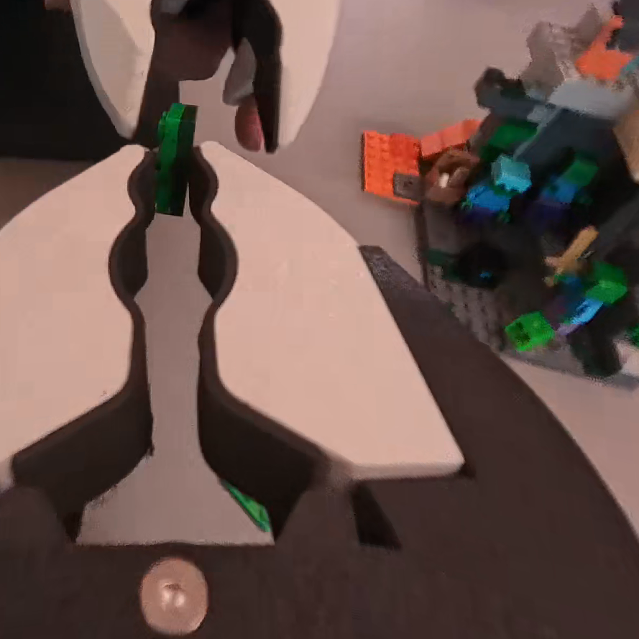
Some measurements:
Report the depth difference of the spot at x=628, y=300 with respect to the spot at x=528, y=601. Report lengths in centimeters.
Answer:
24.7 centimeters
How far is the spot at x=476, y=378 from where the picture was taken (centimeters)?
Answer:
8.4 centimeters
Can you tell how far the spot at x=77, y=80 is from the camera (centimeters)?
Answer:
27.2 centimeters
